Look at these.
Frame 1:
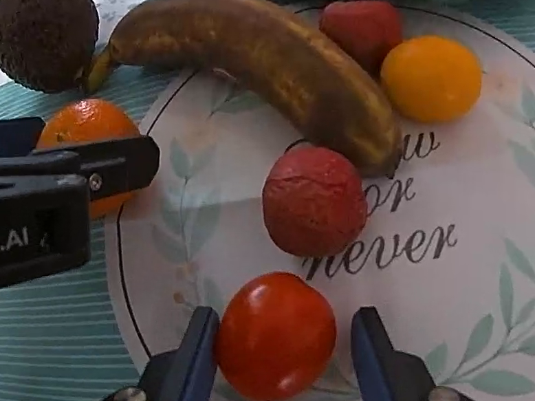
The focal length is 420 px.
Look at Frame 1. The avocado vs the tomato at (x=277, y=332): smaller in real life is the tomato.
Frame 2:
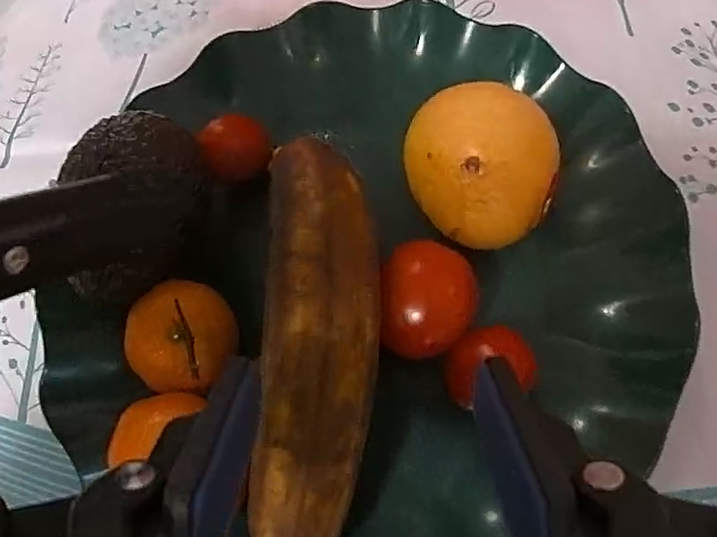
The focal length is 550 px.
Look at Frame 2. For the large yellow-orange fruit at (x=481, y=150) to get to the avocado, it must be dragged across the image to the left.
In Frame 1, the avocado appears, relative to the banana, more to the left.
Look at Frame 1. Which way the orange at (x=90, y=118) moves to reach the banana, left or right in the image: right.
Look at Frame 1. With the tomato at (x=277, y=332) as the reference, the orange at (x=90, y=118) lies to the left in the picture.
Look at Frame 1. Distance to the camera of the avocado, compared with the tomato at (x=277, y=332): farther.
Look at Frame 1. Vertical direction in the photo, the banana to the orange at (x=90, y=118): down.
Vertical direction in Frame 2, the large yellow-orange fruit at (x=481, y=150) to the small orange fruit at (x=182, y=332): down.
